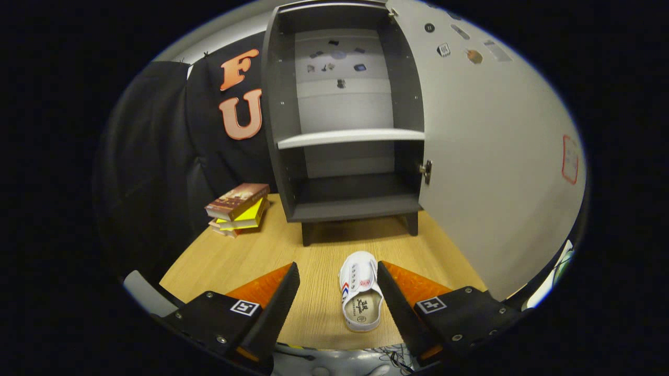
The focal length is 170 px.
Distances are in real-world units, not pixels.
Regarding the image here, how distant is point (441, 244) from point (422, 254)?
0.078 meters

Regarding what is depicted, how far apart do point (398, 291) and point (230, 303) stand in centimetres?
10.6

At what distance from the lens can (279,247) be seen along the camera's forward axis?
1.513 ft

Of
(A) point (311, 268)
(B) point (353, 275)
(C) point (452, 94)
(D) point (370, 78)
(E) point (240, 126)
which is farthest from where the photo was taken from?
(E) point (240, 126)

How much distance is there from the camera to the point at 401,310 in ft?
0.254

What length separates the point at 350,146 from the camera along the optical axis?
1.951 feet

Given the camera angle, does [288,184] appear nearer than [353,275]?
No

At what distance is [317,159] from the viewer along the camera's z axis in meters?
0.616

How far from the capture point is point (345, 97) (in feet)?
1.721

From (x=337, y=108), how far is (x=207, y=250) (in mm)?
741

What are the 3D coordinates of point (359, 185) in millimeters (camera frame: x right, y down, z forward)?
(63, -36, 545)

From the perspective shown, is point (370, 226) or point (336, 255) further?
point (370, 226)

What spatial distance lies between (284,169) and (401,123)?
0.406 meters

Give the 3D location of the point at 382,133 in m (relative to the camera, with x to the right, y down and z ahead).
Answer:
(0.095, -0.155, 0.345)

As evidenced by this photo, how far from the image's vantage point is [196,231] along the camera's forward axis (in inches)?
28.06

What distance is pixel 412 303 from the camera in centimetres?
7.6

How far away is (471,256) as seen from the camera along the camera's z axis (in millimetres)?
213

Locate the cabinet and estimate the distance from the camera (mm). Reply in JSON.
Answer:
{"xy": [347, 119], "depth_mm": 567}
